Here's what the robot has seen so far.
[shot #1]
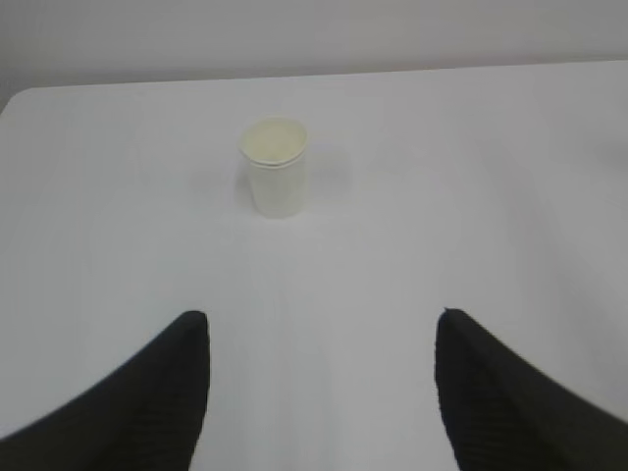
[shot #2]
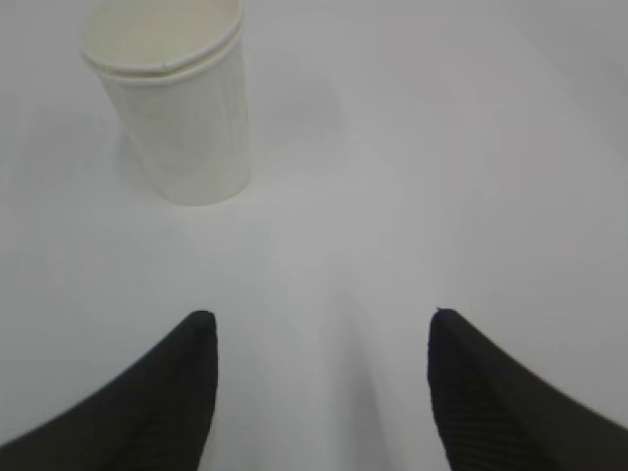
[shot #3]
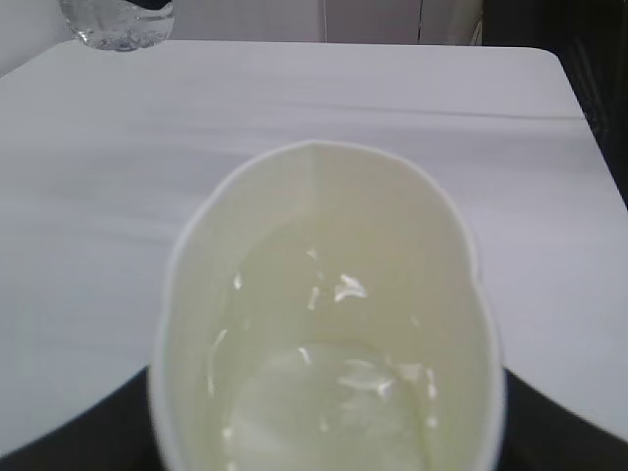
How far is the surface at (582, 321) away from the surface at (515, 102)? Close to 23.1 centimetres.
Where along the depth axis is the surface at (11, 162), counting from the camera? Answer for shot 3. Looks like 37.0 centimetres.
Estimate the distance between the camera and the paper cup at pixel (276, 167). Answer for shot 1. I'd estimate 45.0 centimetres.
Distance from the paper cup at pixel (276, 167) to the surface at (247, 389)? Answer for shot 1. 19.6 centimetres or so.
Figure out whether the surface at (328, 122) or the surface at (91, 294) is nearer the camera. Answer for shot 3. It's the surface at (91, 294).
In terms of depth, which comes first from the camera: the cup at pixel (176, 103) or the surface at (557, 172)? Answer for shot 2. That would be the cup at pixel (176, 103).
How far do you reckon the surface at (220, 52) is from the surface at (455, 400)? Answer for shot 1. About 69.1 centimetres apart.
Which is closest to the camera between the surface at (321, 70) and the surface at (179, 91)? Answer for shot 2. That's the surface at (179, 91).
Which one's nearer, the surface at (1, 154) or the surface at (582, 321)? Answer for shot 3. Going with the surface at (582, 321).
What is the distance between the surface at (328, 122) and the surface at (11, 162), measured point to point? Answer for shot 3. Close to 24.6 centimetres.
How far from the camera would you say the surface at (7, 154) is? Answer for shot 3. The depth is 38.1 centimetres.
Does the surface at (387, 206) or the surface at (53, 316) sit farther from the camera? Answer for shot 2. The surface at (387, 206) is the farther one.
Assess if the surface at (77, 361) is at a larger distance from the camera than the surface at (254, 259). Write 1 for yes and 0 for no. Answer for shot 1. 0
